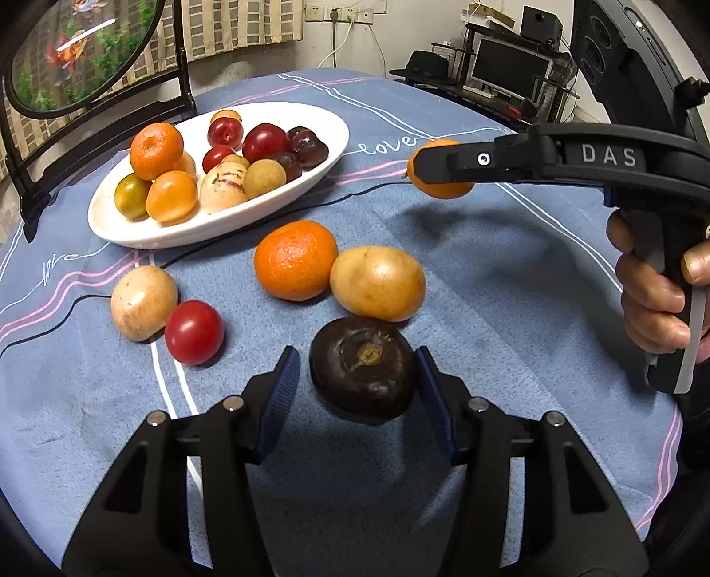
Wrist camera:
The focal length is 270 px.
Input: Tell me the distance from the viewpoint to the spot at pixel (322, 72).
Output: around 487mm
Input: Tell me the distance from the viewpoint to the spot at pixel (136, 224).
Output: around 169mm
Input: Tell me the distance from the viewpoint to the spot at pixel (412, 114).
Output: around 328mm
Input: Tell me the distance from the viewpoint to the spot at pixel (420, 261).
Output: around 166mm
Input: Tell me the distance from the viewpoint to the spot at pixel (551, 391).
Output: around 110mm
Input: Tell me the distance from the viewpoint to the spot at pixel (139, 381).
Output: around 105mm
